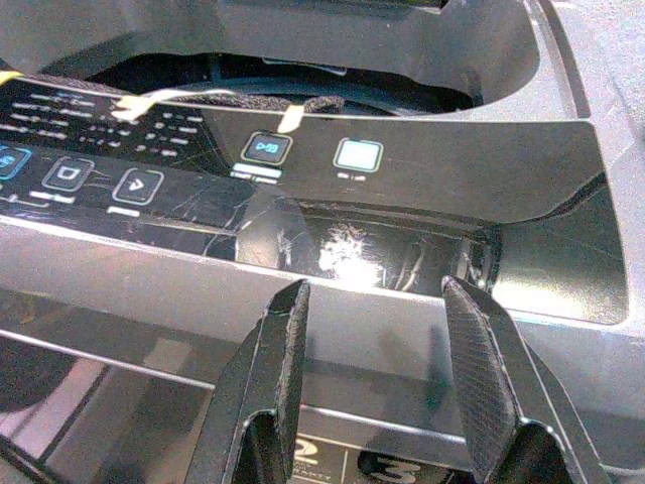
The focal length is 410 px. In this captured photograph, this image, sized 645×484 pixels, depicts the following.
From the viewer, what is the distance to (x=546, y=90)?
0.216m

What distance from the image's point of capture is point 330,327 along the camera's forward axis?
0.129 metres

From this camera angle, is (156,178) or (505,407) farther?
(156,178)

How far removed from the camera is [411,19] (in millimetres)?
396

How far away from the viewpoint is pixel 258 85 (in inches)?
19.79

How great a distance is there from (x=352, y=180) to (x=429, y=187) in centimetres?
3.2

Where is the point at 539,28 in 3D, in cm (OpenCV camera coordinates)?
(14.9, -14.6, 28.2)

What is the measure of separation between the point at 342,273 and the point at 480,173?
81mm

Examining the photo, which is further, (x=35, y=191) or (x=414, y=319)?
(x=35, y=191)

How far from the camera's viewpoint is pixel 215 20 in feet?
1.461

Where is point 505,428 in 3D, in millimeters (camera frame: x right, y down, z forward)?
(31, 32, 69)

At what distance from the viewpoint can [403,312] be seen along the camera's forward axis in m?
0.124

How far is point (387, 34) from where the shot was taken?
0.413 metres

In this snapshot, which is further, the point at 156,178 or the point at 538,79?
the point at 538,79

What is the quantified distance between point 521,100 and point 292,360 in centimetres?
19.0

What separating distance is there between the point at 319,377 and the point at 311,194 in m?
0.071

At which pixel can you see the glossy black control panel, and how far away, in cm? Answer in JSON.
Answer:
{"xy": [253, 171], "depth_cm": 17.7}

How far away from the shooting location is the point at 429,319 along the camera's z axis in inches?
4.92
